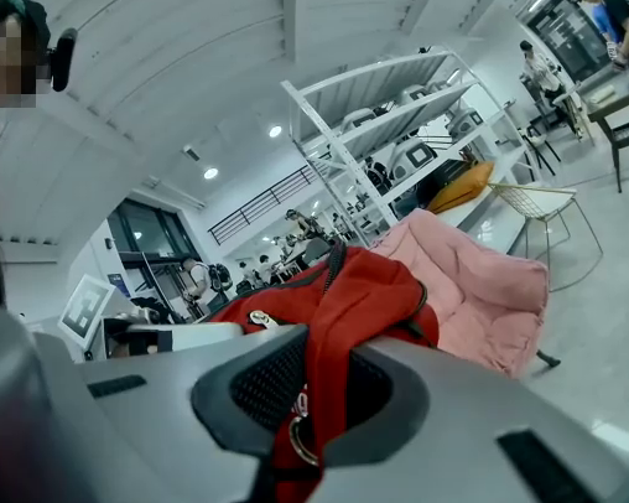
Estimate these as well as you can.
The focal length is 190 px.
Input: Estimate depth: the spot at pixel (177, 240). Measure in feet.
Output: Somewhere near 17.1 feet.
Input: Answer this for the image: the spot at pixel (411, 238) closer to the camera than the red strap @ (317, 394)? Reply YES or NO.
Output: NO.
Input: How far from the camera would you say the spot at pixel (240, 275) is? Measure in feet.
Output: It's about 20.1 feet away.
Input: Check which of the spot at pixel (180, 193) and the spot at pixel (427, 150) is farther from the camera.
Output: That would be the spot at pixel (180, 193).
Input: Let me know the depth of the spot at pixel (273, 141). Measure in feet.
Output: Maybe 19.0 feet.
Input: distance camera the spot at pixel (378, 249)
Measure in feet.
Output: That's 3.0 feet.
Input: How far is the spot at pixel (273, 141) away from the red strap @ (317, 394)? Measure in feet.
Output: Looks like 23.1 feet.
Input: Can you measure the spot at pixel (240, 275) to the spot at pixel (180, 193)? Measure in feet.
Output: Roughly 11.2 feet in a straight line.
